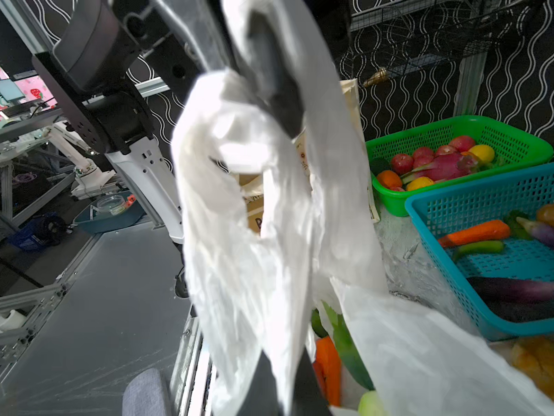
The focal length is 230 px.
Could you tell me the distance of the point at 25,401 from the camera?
478 mm

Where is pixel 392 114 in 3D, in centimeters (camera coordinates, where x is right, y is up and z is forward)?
(34.8, 26.4, 68.3)

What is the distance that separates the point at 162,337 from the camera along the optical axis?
0.504 m

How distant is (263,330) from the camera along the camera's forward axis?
8.1cm

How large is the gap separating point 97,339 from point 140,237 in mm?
321

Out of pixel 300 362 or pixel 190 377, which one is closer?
pixel 300 362

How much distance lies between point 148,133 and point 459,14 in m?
0.755

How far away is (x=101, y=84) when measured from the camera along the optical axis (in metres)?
0.297

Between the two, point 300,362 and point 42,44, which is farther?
point 42,44

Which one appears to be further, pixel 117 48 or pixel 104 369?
pixel 104 369

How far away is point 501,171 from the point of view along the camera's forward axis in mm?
457

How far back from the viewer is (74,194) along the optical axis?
117.5 centimetres

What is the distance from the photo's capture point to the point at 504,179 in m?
0.434

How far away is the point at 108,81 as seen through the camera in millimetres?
298

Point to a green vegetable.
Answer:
(347, 346)

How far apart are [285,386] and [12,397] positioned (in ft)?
2.476

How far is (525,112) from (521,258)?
338 mm

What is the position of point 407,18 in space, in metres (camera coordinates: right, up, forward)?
(0.321, 0.434, 0.549)
